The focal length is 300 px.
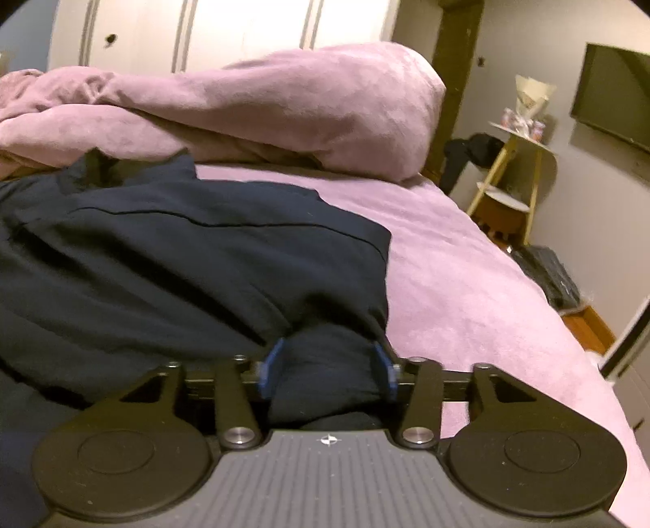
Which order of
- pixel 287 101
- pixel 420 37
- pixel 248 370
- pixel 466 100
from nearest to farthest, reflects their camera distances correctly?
pixel 248 370, pixel 287 101, pixel 466 100, pixel 420 37

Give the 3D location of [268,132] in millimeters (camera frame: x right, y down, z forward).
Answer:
(-90, -209, 413)

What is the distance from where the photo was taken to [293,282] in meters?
0.14

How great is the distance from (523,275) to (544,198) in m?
1.71

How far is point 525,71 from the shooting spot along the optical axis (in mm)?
1510

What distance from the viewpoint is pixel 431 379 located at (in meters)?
0.08

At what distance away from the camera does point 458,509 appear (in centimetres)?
3.4

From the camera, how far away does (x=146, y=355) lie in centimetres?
11.4

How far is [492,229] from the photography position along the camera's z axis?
1779 mm

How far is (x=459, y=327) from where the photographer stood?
210 millimetres

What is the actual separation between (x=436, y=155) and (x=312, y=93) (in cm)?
288.3

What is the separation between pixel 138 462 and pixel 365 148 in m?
0.45

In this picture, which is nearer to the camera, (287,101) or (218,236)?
(218,236)

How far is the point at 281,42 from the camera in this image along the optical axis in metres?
1.46

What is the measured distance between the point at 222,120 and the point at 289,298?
1.243 feet

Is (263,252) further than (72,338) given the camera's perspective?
Yes

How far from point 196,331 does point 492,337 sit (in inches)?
7.91

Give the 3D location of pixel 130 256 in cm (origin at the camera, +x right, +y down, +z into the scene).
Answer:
(-11.2, -0.9, 14.5)

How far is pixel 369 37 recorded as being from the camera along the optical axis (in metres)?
1.49

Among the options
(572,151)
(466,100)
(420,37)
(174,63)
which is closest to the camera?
(572,151)

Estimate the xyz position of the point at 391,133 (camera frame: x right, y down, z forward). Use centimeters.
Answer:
(9.2, -20.5, 40.8)

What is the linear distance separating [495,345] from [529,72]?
2372 millimetres

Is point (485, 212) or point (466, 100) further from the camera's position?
point (466, 100)
